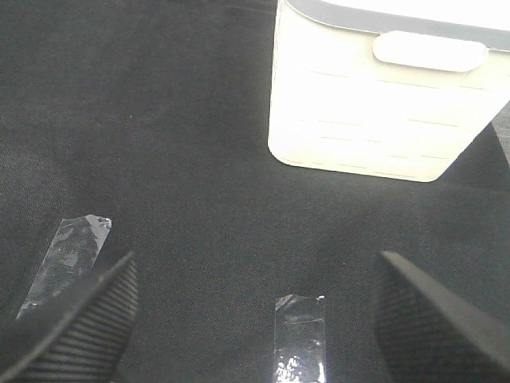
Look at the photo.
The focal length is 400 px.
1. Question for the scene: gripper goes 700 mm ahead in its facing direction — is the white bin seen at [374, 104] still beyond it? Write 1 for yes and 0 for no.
0
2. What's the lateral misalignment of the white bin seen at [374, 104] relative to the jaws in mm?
Right by 118 mm.
